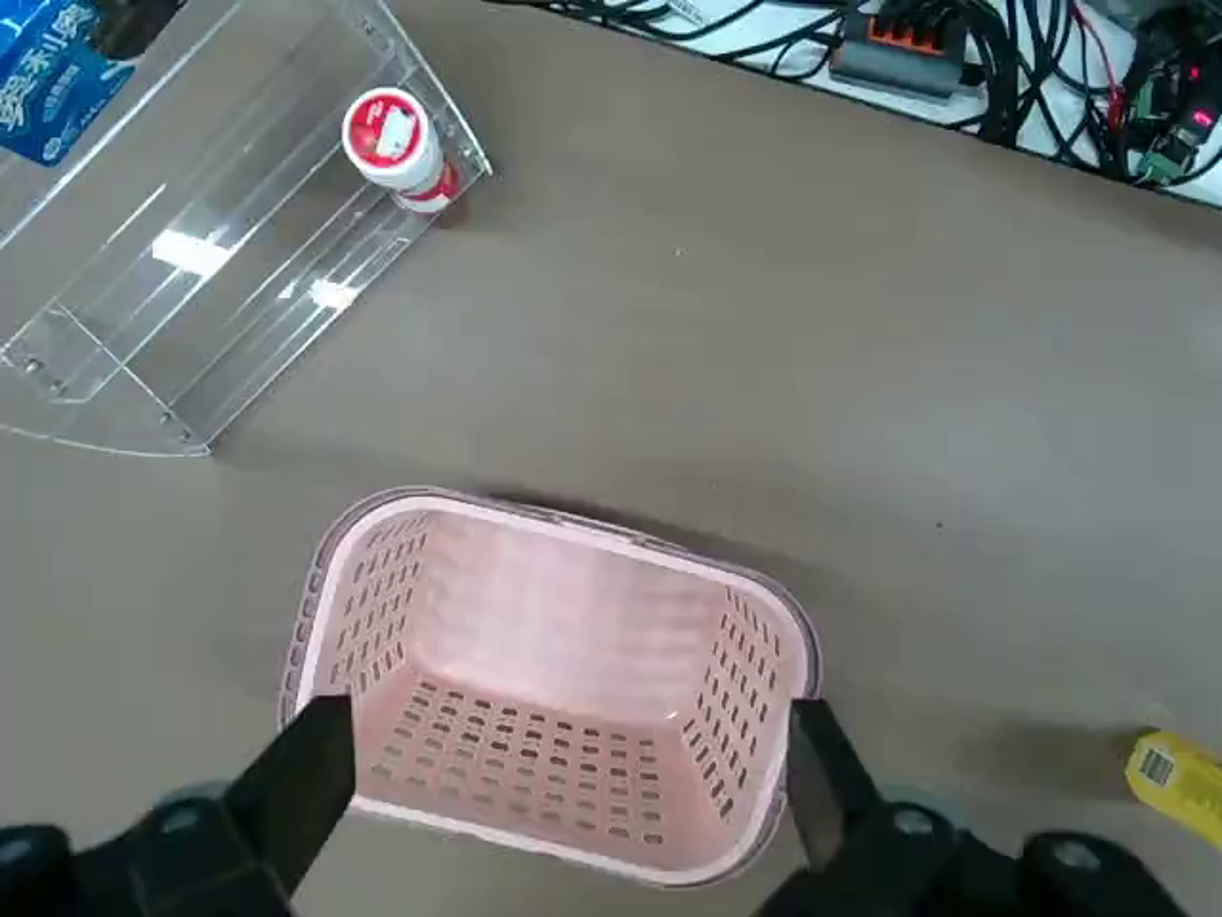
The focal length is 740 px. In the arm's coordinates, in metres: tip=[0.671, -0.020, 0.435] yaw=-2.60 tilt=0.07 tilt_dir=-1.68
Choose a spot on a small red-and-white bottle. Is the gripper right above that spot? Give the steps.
Small red-and-white bottle: pixel (394, 144)
Spot straight below the gripper: (586, 523)
Error right in the image ≈ -0.116 m
Error up in the image ≈ 0.230 m
Image right, in the arm's axes = (cos(yaw), sin(yaw)) = (cos(-2.60), sin(-2.60)) = (-0.857, -0.516)
Image up, in the arm's axes = (-sin(yaw), cos(yaw)) = (0.516, -0.857)
Move = error right × image right + error up × image up = -0.116 × (-0.857, -0.516) + 0.230 × (0.516, -0.857) = (0.218, -0.137) m
Goal = tip + move = (0.671, -0.020) + (0.218, -0.137) = (0.889, -0.157) m
Length of the move = √(0.218² + (-0.137)²) = 0.257 m
Lined up (within 0.02 m)? 0.257 ≥ 0.02, so no
